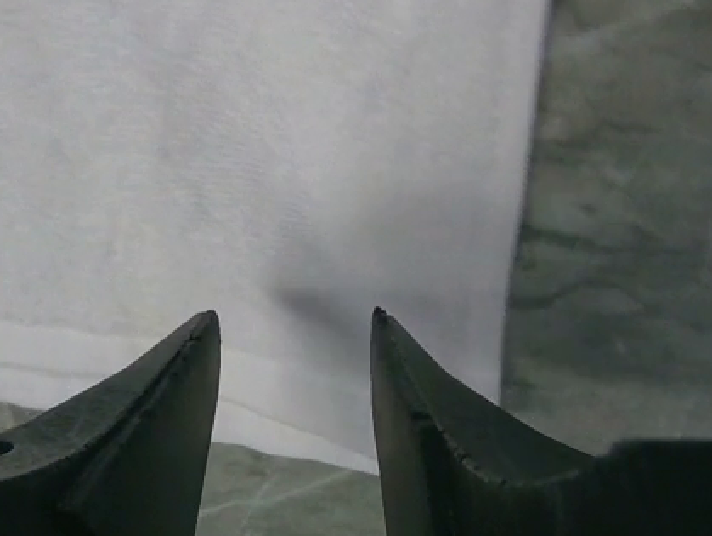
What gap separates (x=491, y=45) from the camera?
5.91 inches

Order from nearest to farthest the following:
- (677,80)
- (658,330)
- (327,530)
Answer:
(677,80) → (658,330) → (327,530)

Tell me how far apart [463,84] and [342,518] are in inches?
5.52

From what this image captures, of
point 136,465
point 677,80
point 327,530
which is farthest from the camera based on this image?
point 327,530

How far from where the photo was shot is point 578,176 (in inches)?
6.28

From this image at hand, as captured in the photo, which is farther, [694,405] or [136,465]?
[694,405]

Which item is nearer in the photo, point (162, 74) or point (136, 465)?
point (136, 465)

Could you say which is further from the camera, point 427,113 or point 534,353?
point 534,353

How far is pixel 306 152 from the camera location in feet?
0.553

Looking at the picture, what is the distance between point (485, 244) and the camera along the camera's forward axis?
0.170 metres

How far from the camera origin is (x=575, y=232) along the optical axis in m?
0.165

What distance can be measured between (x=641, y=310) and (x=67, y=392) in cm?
17.7

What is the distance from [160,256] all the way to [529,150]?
0.105 meters

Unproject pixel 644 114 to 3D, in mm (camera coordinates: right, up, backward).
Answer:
(64, 34, -151)

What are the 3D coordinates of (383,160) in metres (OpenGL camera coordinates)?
(0.007, 0.027, -0.166)

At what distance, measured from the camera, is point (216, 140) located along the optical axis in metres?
0.171

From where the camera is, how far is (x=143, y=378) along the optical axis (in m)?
0.103

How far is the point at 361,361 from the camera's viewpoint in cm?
19.1

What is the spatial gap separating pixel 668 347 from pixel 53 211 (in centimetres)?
17.2

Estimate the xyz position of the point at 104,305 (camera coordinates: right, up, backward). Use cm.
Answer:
(-7.7, -1.1, -20.1)

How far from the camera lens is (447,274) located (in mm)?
175

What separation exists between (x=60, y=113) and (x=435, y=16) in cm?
10.3

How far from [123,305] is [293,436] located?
0.066m
